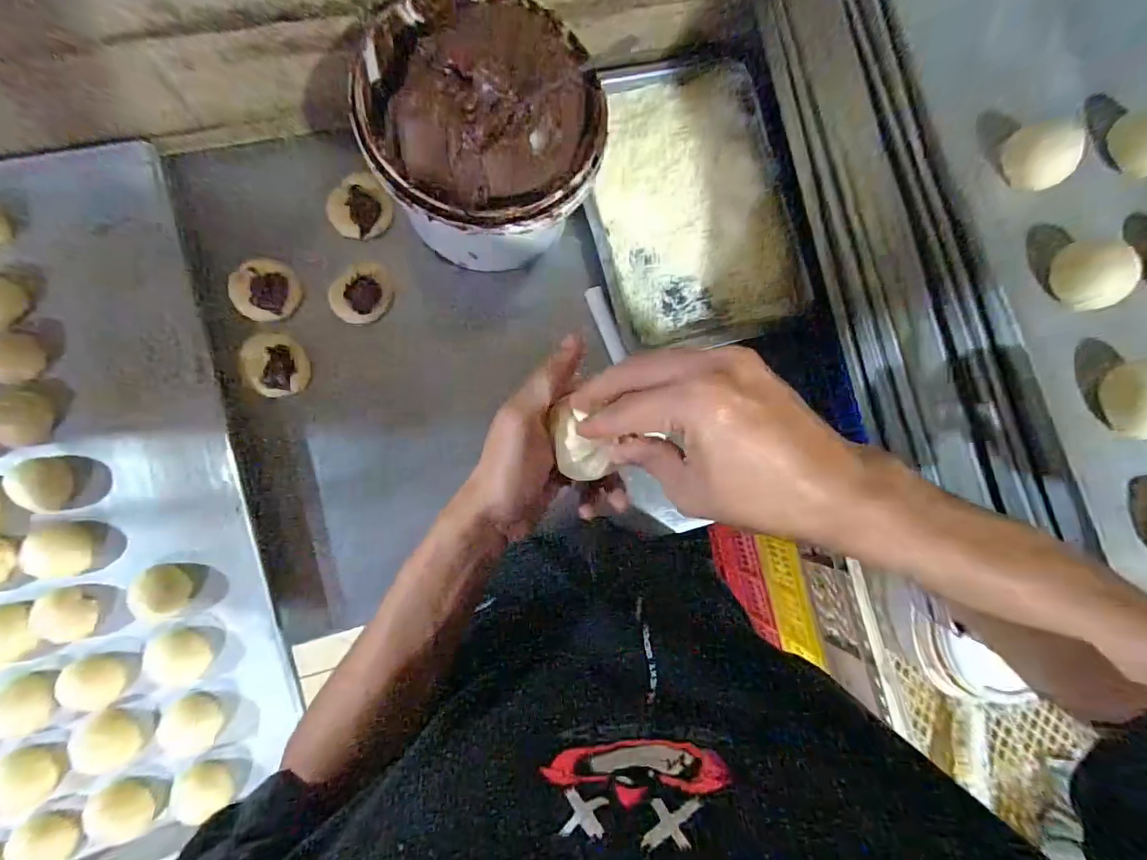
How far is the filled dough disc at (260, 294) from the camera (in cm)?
57.5
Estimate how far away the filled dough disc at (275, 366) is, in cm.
57.4
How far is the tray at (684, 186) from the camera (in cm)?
63.2
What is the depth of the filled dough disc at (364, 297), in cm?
58.6
